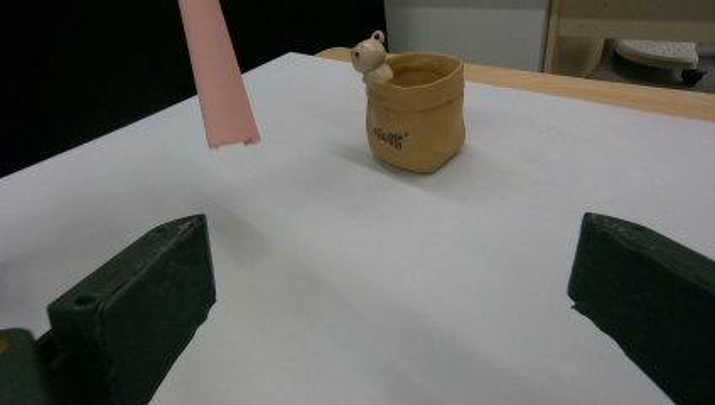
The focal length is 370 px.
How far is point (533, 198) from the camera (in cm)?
26.0
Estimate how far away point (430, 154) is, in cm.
29.0
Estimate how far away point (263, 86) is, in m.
0.555
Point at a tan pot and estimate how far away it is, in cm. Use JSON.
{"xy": [413, 112], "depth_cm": 27.0}
